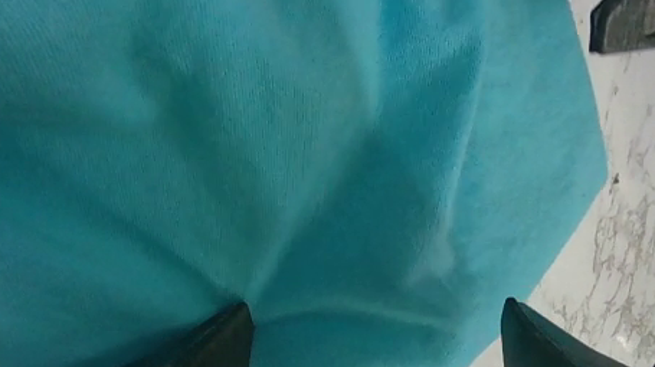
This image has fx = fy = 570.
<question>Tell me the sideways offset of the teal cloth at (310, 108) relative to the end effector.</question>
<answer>Left 0.014 metres</answer>
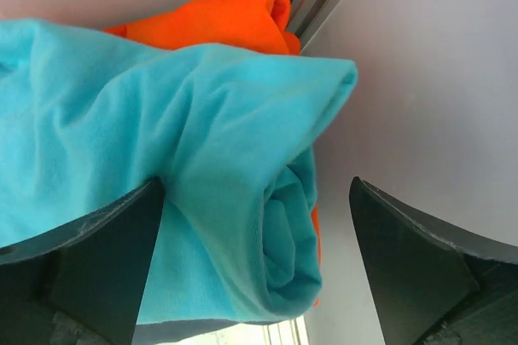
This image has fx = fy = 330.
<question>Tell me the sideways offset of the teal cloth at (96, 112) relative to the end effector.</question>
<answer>Left 0.070 metres</answer>
